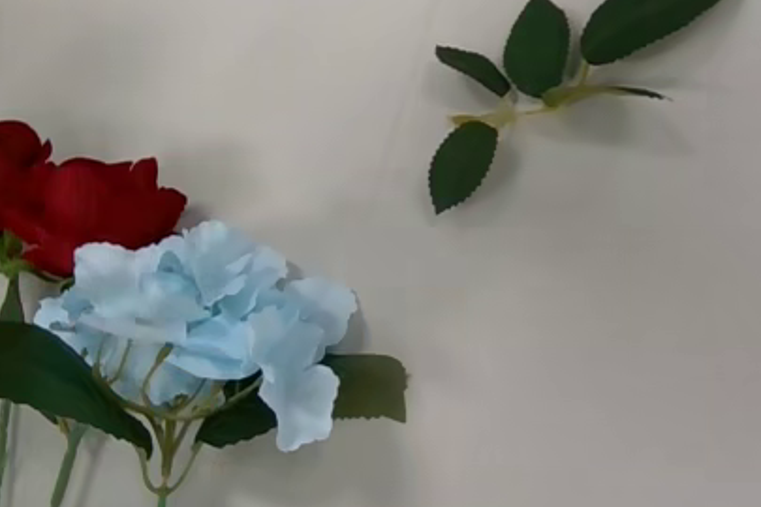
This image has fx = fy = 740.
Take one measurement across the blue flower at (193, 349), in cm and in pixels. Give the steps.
Actual size ~ 8.1 cm
Edge pixels: (162, 410), (251, 243)
Size in the image = sqrt((251 - 162)**2 + (410 - 243)**2) = 189 px
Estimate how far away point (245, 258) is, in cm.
32.7
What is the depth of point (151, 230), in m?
0.38
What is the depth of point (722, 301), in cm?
26.8
